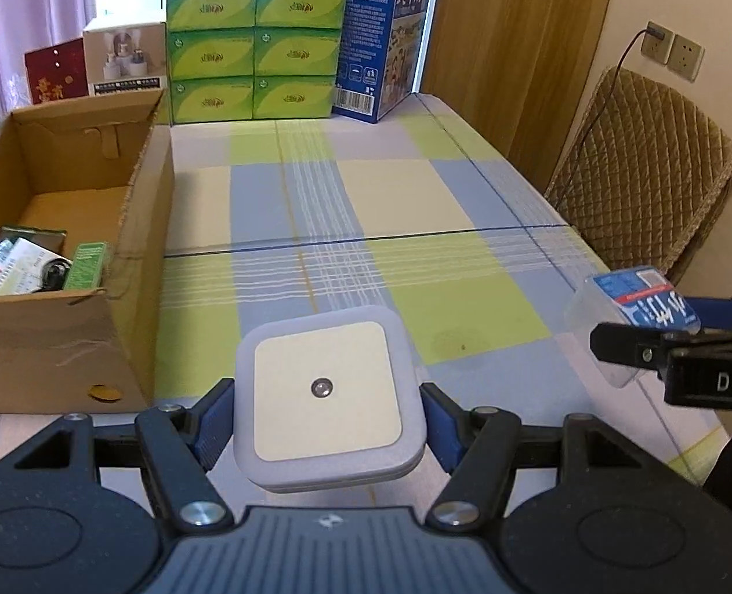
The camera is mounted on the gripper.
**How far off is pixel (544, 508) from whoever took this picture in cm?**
Measured from the camera, pixel (544, 508) is 6.0 cm away.

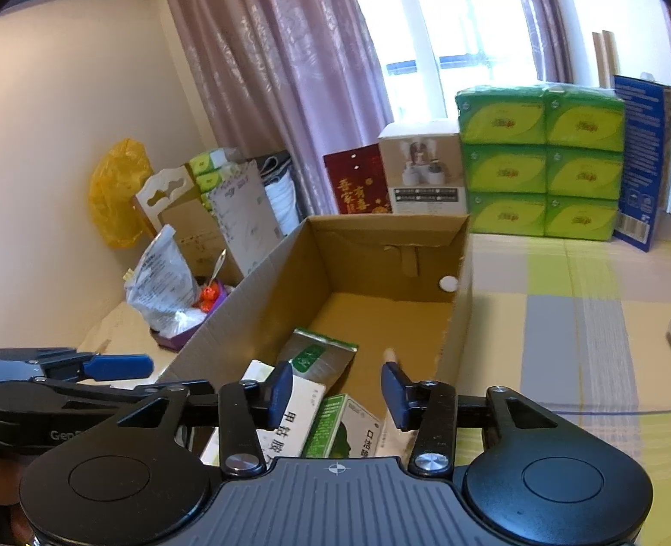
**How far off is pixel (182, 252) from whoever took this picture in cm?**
Measured from the camera, pixel (182, 252) is 112.3 cm away.

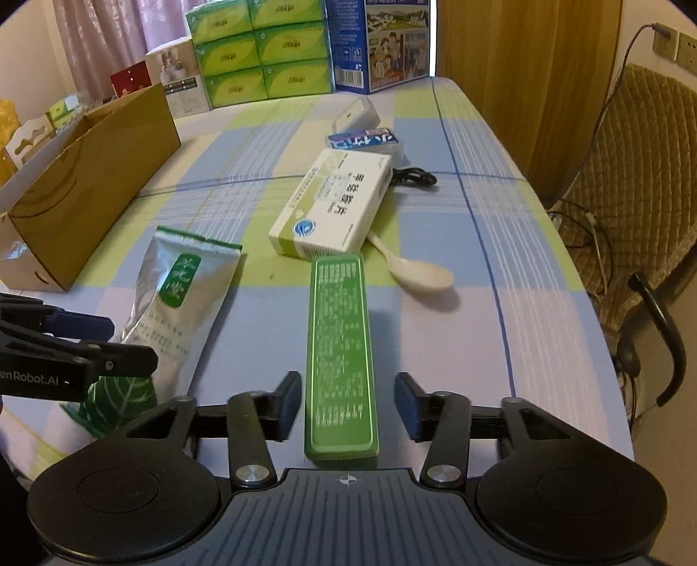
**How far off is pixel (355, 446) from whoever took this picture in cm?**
Measured from the camera, pixel (355, 446) is 10.3 cm away.

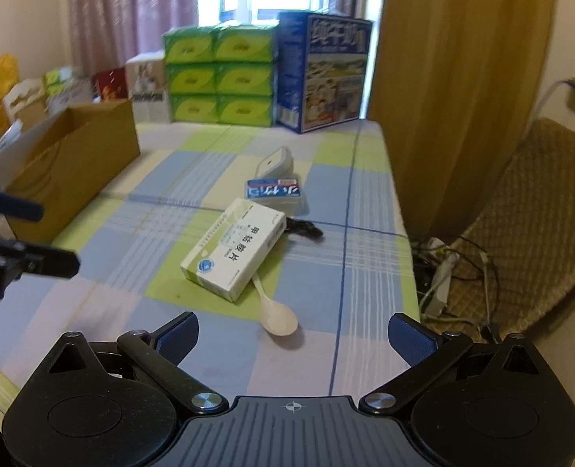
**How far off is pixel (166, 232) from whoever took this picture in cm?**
Measured from the camera, pixel (166, 232) is 39.3 cm away.

